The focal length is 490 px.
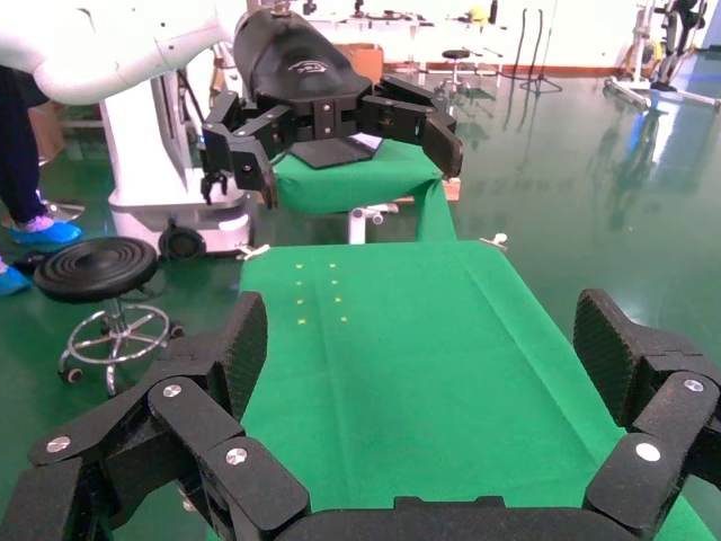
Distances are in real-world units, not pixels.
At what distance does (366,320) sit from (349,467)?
0.957ft

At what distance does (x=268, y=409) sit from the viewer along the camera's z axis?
69.5cm

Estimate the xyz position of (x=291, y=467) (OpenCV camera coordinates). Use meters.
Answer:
(-0.086, 0.245, 0.615)

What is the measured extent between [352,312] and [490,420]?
31.5 centimetres

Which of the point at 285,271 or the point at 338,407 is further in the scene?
the point at 285,271

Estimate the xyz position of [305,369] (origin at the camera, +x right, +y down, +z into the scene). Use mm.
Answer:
(-83, 152, 761)

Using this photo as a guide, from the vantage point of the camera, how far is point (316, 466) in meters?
0.61

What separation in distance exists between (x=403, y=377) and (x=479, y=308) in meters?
0.22

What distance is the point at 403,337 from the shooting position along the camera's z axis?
81.2 centimetres

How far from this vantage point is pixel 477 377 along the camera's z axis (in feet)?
2.39

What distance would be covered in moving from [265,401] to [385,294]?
12.25 inches

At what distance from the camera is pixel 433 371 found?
74.5 cm

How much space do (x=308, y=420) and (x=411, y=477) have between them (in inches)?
6.45

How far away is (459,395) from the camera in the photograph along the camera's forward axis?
701mm

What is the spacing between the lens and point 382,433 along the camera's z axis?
0.65 m

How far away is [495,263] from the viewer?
99.0 centimetres

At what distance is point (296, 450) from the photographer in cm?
63.6

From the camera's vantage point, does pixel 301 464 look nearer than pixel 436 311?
Yes

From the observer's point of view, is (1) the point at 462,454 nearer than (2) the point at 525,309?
Yes

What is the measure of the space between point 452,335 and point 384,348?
116 mm

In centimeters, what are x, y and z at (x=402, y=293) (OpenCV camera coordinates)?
(8.0, 4.3, 91.4)
